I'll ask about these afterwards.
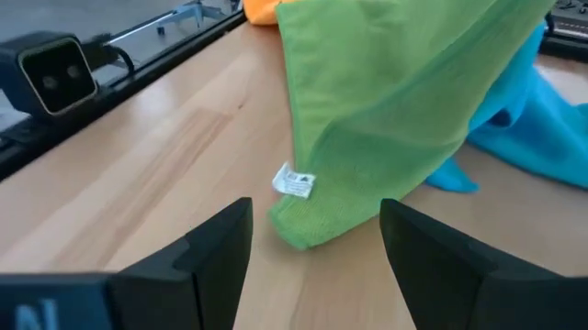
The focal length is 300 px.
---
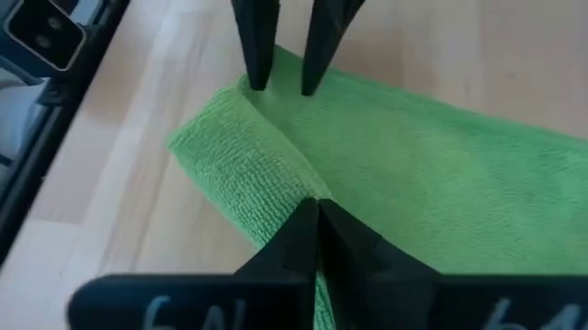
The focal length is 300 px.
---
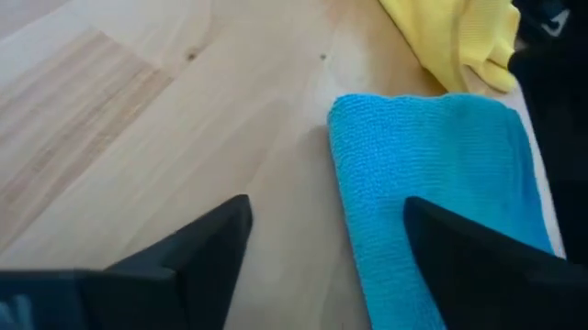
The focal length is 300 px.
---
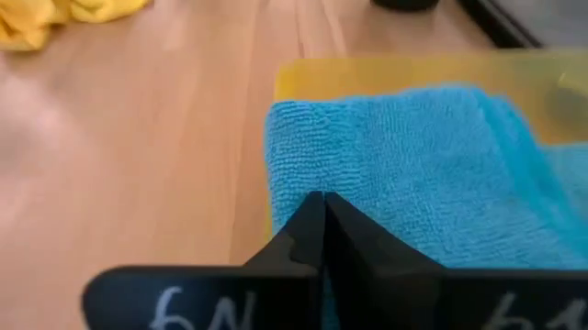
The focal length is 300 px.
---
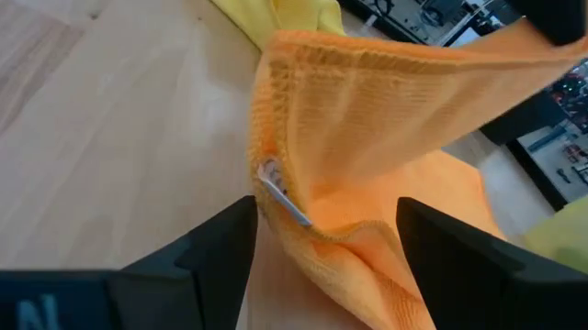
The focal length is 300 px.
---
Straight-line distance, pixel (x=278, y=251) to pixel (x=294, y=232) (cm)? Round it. 2
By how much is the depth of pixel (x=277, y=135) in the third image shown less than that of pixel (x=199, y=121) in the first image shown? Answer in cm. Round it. 12
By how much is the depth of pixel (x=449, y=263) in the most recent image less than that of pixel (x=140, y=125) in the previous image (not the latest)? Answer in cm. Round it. 17
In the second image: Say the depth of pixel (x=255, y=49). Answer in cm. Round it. 15
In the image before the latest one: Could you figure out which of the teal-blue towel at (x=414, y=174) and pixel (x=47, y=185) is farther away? pixel (x=47, y=185)
